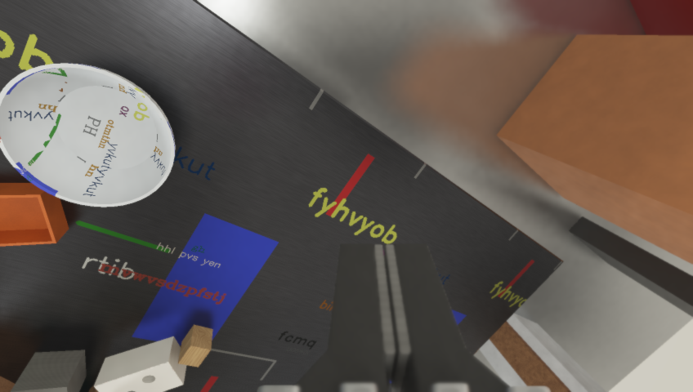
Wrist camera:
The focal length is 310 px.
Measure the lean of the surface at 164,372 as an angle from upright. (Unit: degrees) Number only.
90
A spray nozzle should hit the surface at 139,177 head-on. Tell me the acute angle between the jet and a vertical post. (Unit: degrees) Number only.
56
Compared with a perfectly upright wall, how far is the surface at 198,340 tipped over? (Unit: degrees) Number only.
0
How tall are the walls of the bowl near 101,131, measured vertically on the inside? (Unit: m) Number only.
0.034
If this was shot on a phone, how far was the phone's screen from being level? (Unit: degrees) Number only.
32
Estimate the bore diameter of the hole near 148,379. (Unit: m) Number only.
0.013
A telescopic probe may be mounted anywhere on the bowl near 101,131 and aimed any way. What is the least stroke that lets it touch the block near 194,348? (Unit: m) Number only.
0.189
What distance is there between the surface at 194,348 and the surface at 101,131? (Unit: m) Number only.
0.246
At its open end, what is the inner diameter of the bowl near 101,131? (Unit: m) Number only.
0.100
